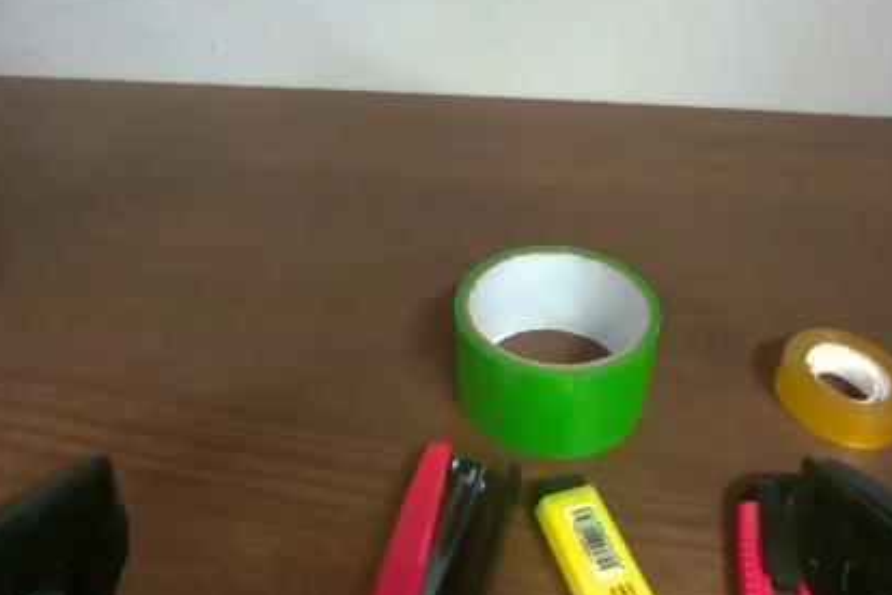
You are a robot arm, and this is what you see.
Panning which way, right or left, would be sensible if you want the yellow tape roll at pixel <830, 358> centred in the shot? Right.
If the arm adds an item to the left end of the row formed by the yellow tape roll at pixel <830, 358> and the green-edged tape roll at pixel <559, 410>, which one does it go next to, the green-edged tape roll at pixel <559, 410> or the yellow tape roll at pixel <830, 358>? The green-edged tape roll.
